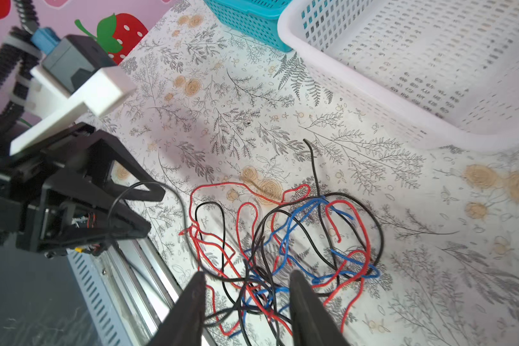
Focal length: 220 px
required lateral move for the white basket near [448, 42] = Right.
the teal basket near [243, 9] offset from fingertips = Left: 0.002 metres, then up: 0.131 metres, then forward: 0.307 metres.
side shift to align with the floral-printed table cover near [220, 114] = Left: 0.046 metres.
wrist image vertical delta from the gripper's centerline to the white basket near [448, 42] = Up: 0.091 metres.
fingertip plane to the white basket near [448, 42] = 0.276 metres.
the floral-printed table cover near [220, 114] approach depth from fingertips = 0.325 metres.
